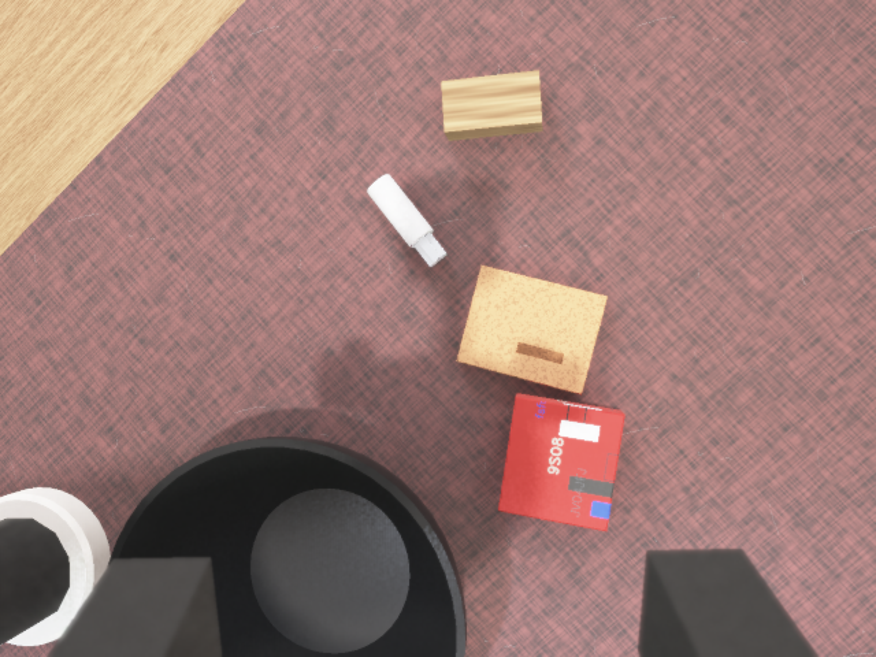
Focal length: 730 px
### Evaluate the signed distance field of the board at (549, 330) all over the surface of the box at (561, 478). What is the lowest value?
around 0.6 cm

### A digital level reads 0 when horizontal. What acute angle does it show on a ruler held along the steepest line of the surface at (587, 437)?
around 0 deg

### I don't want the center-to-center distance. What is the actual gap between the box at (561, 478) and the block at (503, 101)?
around 14.4 cm

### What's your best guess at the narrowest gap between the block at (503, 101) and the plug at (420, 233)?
around 3.8 cm

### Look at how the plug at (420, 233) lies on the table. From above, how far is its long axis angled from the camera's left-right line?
around 52 deg

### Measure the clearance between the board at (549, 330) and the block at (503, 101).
around 7.2 cm

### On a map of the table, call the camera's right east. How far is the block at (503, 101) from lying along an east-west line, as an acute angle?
around 4 deg

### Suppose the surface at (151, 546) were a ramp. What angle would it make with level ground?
around 76 deg

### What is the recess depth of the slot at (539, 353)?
around 0.6 cm

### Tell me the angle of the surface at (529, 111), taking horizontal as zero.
around 0 deg

